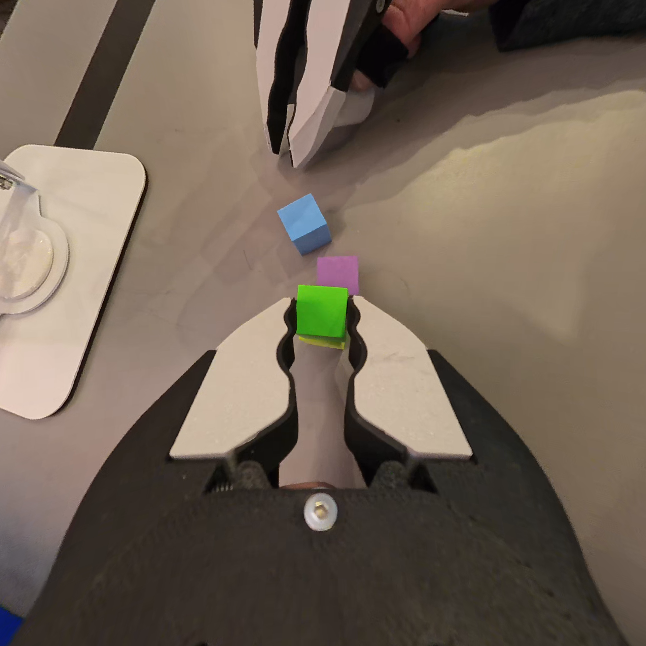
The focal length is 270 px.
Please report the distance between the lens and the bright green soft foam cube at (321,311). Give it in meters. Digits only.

0.134

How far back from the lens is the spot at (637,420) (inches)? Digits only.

5.8

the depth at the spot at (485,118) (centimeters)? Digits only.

19.0

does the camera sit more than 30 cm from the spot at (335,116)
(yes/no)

no

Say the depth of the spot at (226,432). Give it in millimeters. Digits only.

66

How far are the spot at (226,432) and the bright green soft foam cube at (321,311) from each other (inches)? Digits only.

3.1

